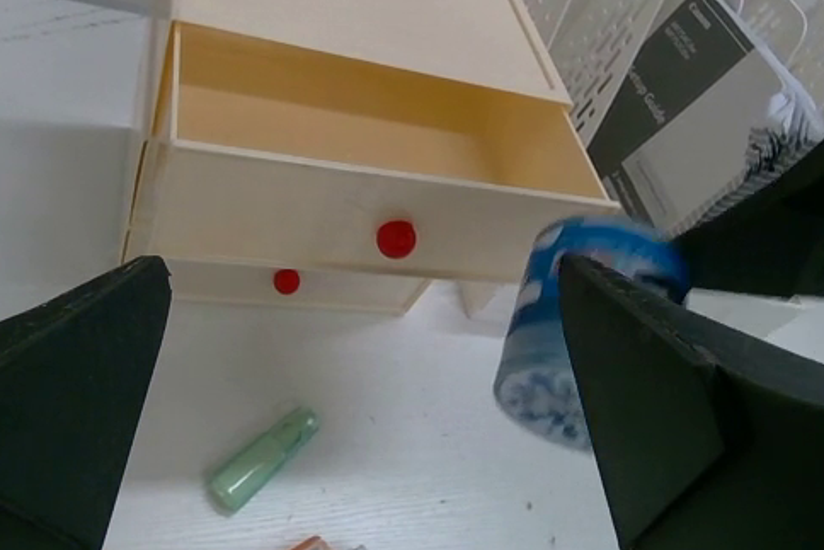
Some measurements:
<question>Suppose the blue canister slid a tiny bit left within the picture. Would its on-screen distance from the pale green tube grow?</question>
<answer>no</answer>
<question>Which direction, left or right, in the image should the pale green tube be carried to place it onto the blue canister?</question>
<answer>right</answer>
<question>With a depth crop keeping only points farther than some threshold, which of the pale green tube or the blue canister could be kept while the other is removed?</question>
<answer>the pale green tube</answer>
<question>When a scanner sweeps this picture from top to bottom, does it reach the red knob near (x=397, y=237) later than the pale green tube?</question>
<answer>no</answer>
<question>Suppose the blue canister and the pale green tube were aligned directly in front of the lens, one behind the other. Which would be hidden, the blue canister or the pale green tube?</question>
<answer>the pale green tube</answer>
